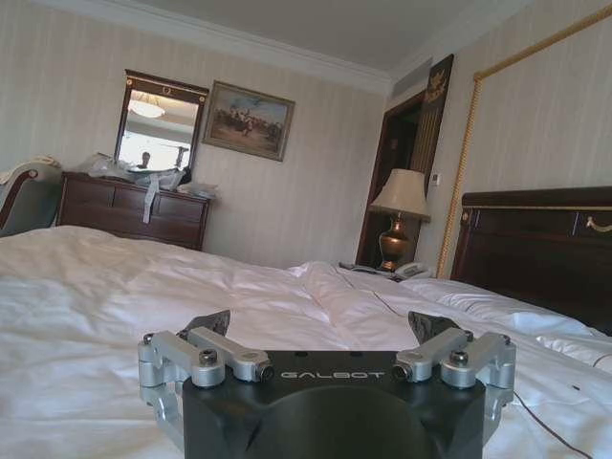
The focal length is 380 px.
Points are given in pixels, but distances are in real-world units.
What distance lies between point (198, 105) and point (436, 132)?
7.186 feet

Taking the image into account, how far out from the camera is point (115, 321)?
713mm

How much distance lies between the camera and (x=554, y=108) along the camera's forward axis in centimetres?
178.4

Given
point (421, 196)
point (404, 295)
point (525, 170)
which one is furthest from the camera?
point (421, 196)

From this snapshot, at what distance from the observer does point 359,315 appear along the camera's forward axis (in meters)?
0.946

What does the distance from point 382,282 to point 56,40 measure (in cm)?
363.3

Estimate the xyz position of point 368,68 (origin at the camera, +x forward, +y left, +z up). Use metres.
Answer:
(3.910, -0.701, 1.722)

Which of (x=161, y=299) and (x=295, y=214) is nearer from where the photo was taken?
(x=161, y=299)

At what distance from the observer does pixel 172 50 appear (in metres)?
3.522

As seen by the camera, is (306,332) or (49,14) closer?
(306,332)

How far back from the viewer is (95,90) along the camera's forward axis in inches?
134.41

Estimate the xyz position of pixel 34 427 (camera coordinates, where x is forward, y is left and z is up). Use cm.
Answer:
(38.5, 27.7, -20.3)

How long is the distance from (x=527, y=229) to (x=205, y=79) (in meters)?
3.092

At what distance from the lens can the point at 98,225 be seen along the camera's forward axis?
3050mm

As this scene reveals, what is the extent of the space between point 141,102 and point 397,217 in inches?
101.12

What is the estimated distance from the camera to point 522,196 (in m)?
1.793

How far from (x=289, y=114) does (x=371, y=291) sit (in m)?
2.915

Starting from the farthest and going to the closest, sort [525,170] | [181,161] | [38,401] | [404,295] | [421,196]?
[181,161], [421,196], [525,170], [404,295], [38,401]

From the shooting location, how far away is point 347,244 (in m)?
3.996

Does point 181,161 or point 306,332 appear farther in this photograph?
point 181,161

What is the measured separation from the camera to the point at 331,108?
12.682 feet

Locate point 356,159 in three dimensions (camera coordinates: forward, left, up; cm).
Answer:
(395.0, -57.3, 77.1)

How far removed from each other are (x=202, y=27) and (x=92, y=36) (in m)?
0.992
